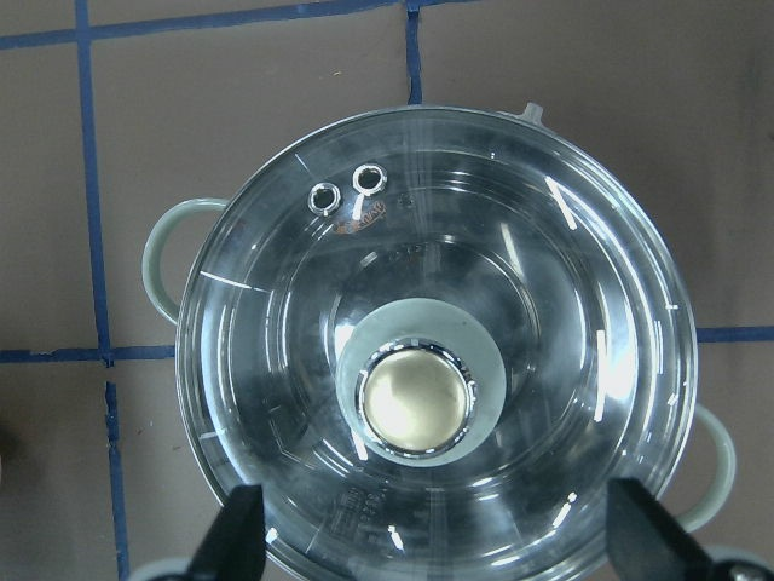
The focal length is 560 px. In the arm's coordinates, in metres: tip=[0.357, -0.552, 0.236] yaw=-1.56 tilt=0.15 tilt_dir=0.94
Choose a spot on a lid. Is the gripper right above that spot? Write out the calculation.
Lid: pixel (437, 338)
Where the gripper would land: (438, 452)
Error right in the picture ≈ -0.001 m
Error up in the picture ≈ 0.040 m
Picture right, in the arm's axes = (cos(yaw), sin(yaw)) = (cos(-1.56), sin(-1.56)) = (0.011, -1.000)
Picture up, in the arm's axes = (-sin(yaw), cos(yaw)) = (1.000, 0.011)
Move = error right × picture right + error up × picture up = -0.001 × (0.011, -1.000) + 0.040 × (1.000, 0.011) = (0.040, 0.001) m
Goal = tip + move = (0.357, -0.552) + (0.040, 0.001) = (0.397, -0.551) m
Distance to move = √(0.040² + 0.001²) = 0.040 m
Lined up (within 0.02 m)? 0.040 ≥ 0.02, so no
